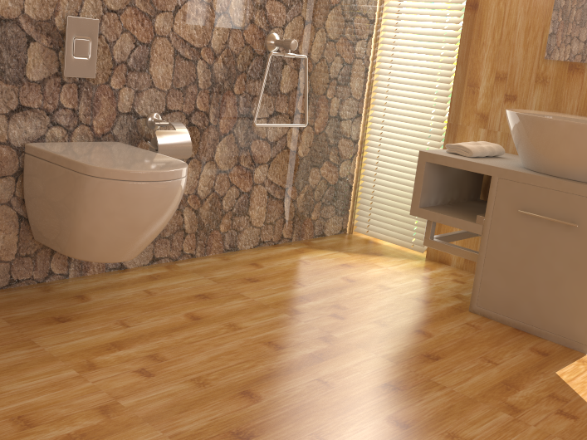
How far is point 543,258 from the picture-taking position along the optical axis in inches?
104

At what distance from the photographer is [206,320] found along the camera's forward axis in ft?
8.05

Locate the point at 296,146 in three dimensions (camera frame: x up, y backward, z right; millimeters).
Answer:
(338, -3370, 15)

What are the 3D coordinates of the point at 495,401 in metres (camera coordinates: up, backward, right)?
(-0.51, -2.13, 0.57)

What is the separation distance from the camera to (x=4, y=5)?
223 cm

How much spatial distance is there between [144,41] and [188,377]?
1.26 meters

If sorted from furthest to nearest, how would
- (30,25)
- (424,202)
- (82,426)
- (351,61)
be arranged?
(351,61) → (424,202) → (30,25) → (82,426)

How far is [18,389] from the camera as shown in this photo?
1.85 metres

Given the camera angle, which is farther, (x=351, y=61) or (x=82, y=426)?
(x=351, y=61)

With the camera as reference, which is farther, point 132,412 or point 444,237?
point 444,237

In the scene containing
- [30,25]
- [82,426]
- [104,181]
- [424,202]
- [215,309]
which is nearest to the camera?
[82,426]

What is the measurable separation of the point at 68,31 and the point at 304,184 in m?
1.42

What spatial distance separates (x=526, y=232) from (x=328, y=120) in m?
1.17

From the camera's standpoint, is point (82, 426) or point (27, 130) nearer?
point (82, 426)

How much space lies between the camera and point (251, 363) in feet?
7.13

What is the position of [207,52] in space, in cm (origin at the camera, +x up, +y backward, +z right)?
(66, -285, -34)

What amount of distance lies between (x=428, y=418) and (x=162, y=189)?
1.00m

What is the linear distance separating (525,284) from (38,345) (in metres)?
1.68

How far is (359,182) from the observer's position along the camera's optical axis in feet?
12.4

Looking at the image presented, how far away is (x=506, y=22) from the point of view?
3.17 meters

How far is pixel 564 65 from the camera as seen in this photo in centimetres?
302

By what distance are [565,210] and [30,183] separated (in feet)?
5.95

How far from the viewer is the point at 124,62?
2.59 m
